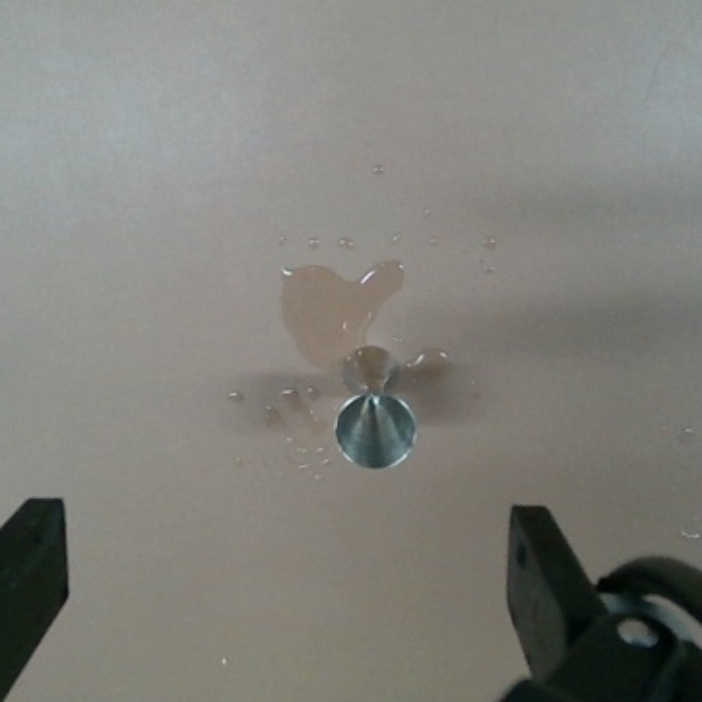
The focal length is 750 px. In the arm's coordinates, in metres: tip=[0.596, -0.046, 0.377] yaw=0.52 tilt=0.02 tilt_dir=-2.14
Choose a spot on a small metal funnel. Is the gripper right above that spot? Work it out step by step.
Small metal funnel: at (375, 425)
Where the gripper would land: (333, 291)
Gap right in the picture ≈ 0.027 m
Gap up in the picture ≈ -0.066 m
Picture right, in the arm's axes = (cos(yaw), sin(yaw)) = (cos(0.52), sin(0.52)) = (0.868, 0.497)
Picture up, in the arm's axes = (-sin(yaw), cos(yaw)) = (-0.497, 0.868)
Move = gap right × picture right + gap up × picture up = 0.027 × (0.868, 0.497) + (-0.066) × (-0.497, 0.868) = (0.056, -0.044) m
New position = tip + move = (0.596, -0.046) + (0.056, -0.044) = (0.652, -0.090) m
Distance to move = √(0.056² + (-0.044)²) = 0.071 m
Lined up (within 0.02 m)? 0.071 ≥ 0.02, so no
